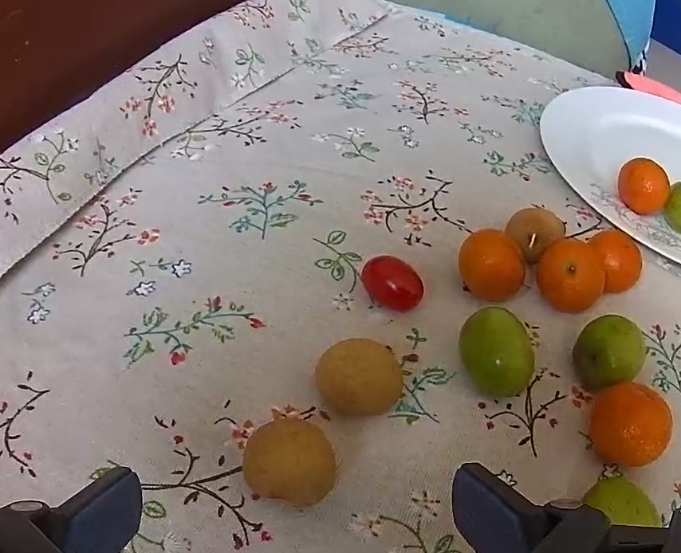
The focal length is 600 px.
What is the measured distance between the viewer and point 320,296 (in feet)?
0.839

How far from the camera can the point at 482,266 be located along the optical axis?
0.821 ft

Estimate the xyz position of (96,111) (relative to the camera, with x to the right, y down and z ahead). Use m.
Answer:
(-0.126, -0.089, 0.288)

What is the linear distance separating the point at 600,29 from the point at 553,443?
0.425 metres

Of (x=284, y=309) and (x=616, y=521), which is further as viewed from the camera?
(x=284, y=309)

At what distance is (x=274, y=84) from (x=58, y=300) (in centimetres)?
22.6

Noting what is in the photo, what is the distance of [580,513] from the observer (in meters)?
0.097

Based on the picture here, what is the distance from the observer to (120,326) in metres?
0.235

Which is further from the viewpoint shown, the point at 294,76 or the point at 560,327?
the point at 294,76

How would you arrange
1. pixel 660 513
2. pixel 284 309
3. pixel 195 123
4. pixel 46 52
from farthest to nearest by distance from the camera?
pixel 195 123 > pixel 46 52 > pixel 284 309 > pixel 660 513

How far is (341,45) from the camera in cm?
46.2

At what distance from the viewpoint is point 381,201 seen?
1.000 ft

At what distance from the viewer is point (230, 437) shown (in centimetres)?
20.5

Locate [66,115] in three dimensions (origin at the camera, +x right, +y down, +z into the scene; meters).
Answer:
(-0.140, -0.087, 0.279)

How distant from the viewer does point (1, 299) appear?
0.240 m

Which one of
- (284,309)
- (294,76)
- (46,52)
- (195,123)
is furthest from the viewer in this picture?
(294,76)

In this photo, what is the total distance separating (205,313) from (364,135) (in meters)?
0.162

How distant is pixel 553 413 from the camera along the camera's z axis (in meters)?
0.226

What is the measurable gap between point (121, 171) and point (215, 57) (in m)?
0.108

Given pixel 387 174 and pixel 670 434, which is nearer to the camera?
pixel 670 434

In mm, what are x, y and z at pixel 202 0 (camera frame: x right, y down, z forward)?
(-95, -199, 385)

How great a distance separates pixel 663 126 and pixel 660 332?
224 mm

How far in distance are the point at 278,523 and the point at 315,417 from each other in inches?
1.71
